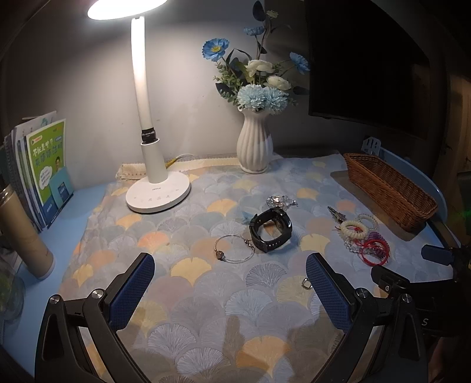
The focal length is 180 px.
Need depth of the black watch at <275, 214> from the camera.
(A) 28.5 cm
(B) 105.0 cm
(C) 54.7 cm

A

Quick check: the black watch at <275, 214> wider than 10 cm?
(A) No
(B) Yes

A

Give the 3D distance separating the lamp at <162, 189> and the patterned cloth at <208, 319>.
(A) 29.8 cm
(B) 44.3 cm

A

